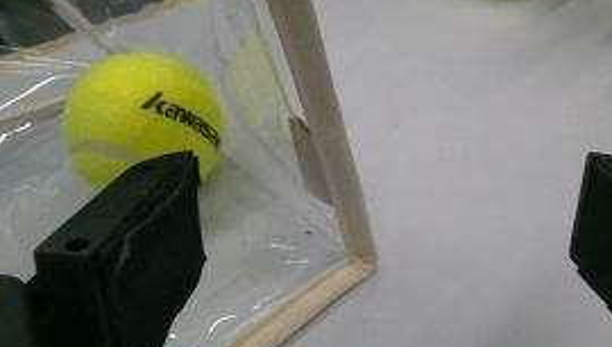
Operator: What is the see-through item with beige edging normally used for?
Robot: It is used to hold and carry things while keeping them visible.
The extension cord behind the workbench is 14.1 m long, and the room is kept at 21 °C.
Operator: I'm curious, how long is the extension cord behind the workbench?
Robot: 14.1 m
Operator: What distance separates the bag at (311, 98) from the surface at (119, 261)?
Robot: 8.7 centimeters.
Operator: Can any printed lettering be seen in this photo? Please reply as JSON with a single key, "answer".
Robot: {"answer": "yes"}
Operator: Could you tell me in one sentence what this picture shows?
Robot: A yellow tennis ball lies in a clear plastic bag with beige edging on a pale surface, with black gripper fingers in the foreground.
